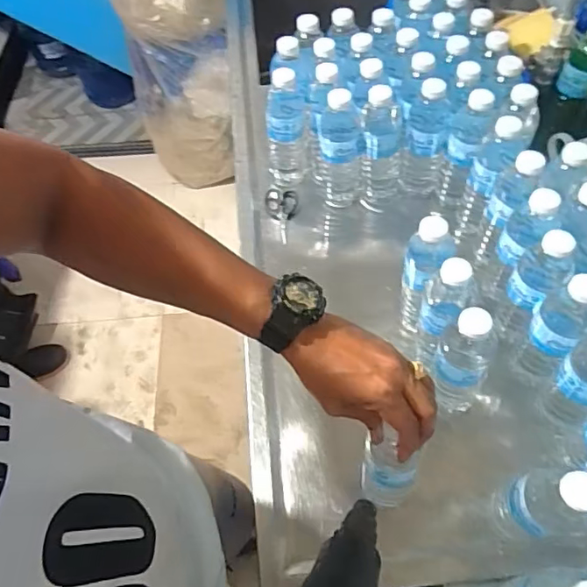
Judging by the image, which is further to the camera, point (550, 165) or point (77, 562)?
point (550, 165)

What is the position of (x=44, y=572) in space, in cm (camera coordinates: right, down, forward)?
(-14.1, 15.7, 30.8)

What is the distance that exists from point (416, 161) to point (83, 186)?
57.7cm

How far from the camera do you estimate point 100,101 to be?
7.359ft

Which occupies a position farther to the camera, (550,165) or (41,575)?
(550,165)

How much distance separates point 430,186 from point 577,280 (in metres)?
0.332

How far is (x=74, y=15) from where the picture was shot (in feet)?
5.128

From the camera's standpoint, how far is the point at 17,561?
28.8 cm

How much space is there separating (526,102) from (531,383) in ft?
1.200

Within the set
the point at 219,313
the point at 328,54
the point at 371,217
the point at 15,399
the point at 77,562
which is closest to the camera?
the point at 15,399

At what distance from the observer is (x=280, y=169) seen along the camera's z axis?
921mm

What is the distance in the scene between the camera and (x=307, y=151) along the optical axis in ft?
3.040

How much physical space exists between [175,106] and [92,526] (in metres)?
1.562

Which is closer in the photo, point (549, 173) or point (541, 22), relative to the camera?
point (549, 173)

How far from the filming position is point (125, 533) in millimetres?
370

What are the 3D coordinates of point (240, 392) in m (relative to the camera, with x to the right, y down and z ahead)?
(-0.156, 0.285, 1.586)

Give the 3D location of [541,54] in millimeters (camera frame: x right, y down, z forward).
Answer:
(384, -371, 827)

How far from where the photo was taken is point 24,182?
1.213 ft

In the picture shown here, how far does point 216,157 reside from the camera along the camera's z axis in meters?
1.802

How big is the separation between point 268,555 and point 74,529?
355 mm

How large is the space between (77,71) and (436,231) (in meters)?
2.152

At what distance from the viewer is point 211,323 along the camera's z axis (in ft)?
5.561

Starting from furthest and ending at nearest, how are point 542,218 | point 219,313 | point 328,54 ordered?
point 328,54 > point 542,218 > point 219,313
